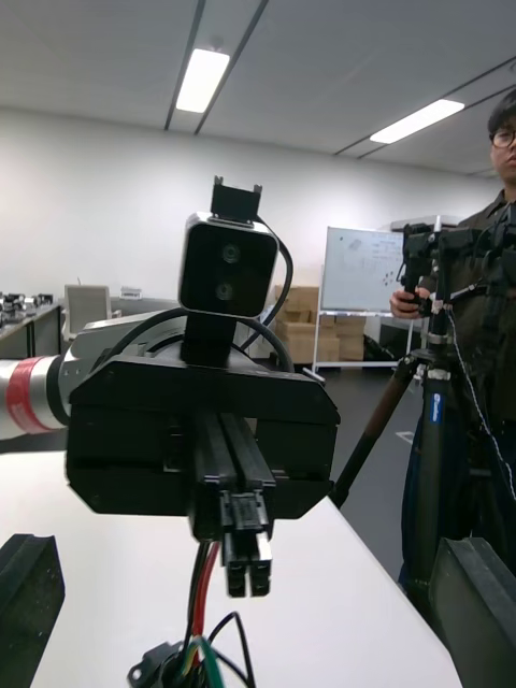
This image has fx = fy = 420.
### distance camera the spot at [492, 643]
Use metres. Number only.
0.074

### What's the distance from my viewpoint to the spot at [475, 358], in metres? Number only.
0.828

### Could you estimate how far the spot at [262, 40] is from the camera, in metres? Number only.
3.022

